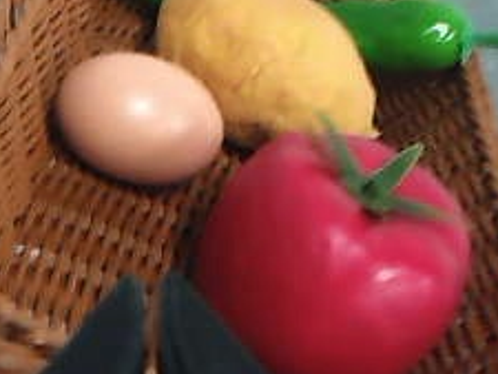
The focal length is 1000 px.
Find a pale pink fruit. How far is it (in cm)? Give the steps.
Pixel: (136, 116)
Edges: (59, 94), (221, 148)
Span in pixels = sqrt((221 - 59)^2 + (148 - 94)^2) = 171 px
True span: about 5.9 cm
Distance = focal length * true span / span in pixels = 1000 * 5.9 / 171 = 34.5 cm
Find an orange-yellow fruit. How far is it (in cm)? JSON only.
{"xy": [266, 56], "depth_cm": 36.4}
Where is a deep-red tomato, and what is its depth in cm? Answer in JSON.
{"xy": [335, 268], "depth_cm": 27.0}
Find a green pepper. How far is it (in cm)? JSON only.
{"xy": [401, 32], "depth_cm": 42.1}
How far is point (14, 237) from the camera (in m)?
0.310
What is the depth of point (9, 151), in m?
0.304
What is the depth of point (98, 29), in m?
0.421
